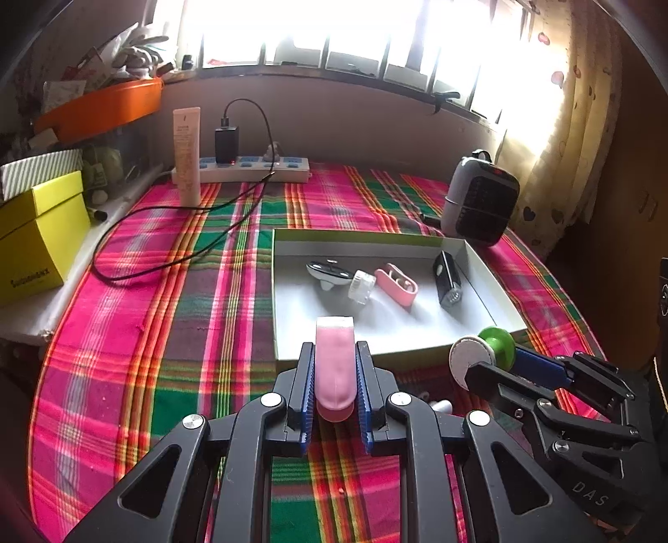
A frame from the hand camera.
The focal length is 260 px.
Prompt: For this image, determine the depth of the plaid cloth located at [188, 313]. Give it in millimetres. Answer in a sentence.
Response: The plaid cloth located at [188, 313] is at a depth of 201 mm.

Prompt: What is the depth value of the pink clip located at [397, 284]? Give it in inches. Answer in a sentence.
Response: From the lens, the pink clip located at [397, 284] is about 9.6 in away.

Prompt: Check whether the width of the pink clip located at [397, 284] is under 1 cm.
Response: nope

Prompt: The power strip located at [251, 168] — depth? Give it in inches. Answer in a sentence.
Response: The camera is separated from the power strip located at [251, 168] by 15.5 in.

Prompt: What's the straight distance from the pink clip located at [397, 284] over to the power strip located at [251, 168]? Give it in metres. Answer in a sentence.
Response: The estimated distance from the power strip located at [251, 168] to the pink clip located at [397, 284] is 0.319 m.

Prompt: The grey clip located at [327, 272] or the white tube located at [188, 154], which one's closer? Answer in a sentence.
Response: Between the white tube located at [188, 154] and the grey clip located at [327, 272], the one closer to the camera is the grey clip.

